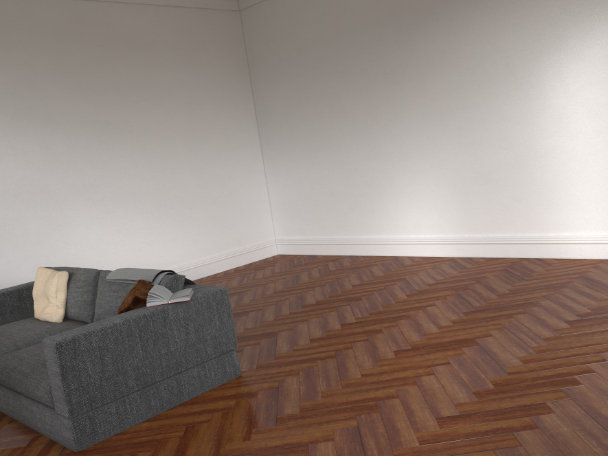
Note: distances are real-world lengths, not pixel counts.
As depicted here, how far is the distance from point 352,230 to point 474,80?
2573mm

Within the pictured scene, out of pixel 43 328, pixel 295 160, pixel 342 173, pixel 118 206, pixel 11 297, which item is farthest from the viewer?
pixel 295 160

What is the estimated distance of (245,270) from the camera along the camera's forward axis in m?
8.39

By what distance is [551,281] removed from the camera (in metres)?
5.53

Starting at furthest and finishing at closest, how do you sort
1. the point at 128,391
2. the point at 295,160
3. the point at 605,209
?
the point at 295,160, the point at 605,209, the point at 128,391

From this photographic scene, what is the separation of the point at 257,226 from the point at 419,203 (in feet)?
8.81

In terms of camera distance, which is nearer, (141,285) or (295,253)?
(141,285)

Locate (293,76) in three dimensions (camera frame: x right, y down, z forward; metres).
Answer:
(-0.14, -2.10, 8.43)

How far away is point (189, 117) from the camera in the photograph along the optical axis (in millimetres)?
8242

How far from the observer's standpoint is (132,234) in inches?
299

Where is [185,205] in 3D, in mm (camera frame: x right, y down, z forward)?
(-1600, -301, 8159)

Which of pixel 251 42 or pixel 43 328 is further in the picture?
pixel 251 42

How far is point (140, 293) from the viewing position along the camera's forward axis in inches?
158

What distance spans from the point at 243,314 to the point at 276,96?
3.92 metres

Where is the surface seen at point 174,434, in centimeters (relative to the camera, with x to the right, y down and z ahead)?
(-74, 118, 346)

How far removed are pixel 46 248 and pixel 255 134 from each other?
356 cm

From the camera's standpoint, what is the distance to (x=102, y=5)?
7361 mm

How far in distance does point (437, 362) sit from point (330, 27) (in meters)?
5.22

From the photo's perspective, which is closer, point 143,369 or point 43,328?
point 143,369

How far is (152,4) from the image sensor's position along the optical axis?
7857 millimetres

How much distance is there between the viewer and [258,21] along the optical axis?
28.5 feet

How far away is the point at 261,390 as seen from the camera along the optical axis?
12.9ft

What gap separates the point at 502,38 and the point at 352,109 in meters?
2.12
